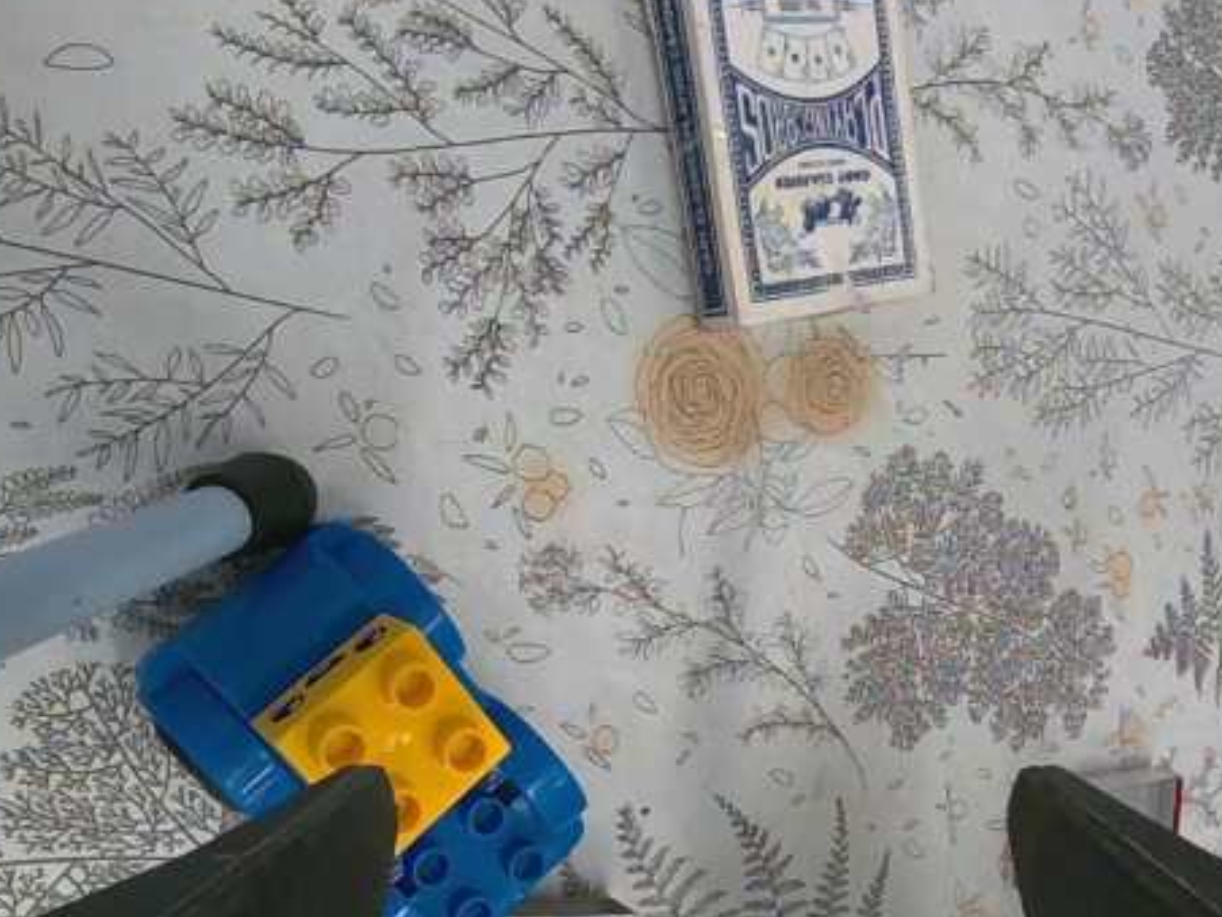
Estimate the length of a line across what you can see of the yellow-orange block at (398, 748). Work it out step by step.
Actual size ~ 3.6 cm
Endpoints: (319, 660), (449, 805)
Size in pixels = sqrt((449 - 319)**2 + (805 - 660)**2) = 195 px
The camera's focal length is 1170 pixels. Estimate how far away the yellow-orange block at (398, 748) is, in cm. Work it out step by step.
Depth = focal length * actual size / size in pixels = 1170 * 3.6 / 195 = 21.6 cm
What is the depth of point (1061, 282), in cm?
36.8
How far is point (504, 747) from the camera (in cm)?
22.0
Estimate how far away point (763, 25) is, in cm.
27.5
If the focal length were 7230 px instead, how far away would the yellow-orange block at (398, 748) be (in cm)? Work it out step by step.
Depth = focal length * actual size / size in pixels = 7230 * 3.6 / 195 = 133.5 cm
